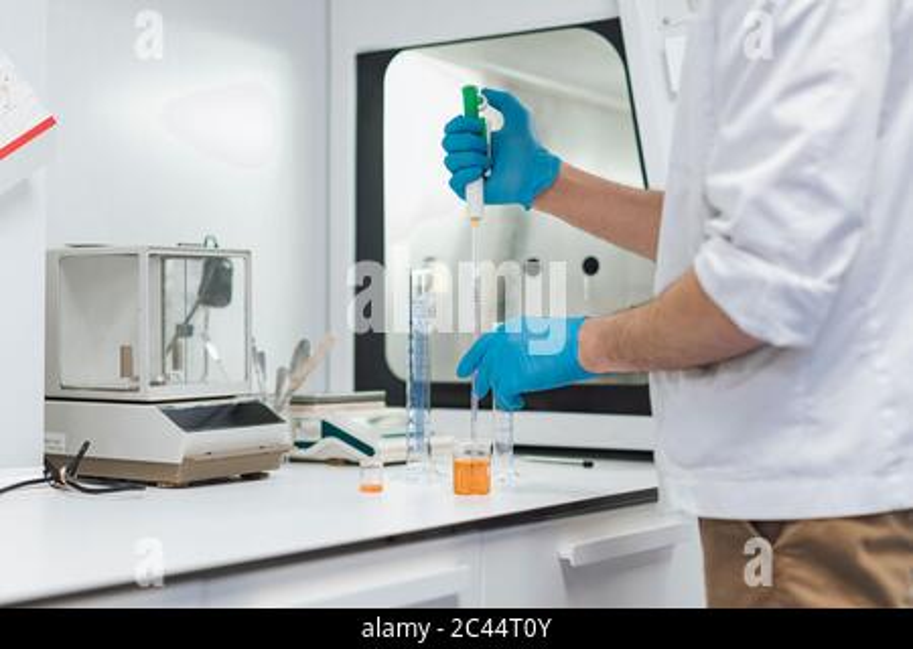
* **the pipette max extent:** 0.47 meters
* **width across the blue nitrile glove located at column 526, row 359:** 0.09 meters
* **dist the analytical balance located at column 155, row 366 to the blue nitrile glove located at column 526, row 359:** 0.55 meters
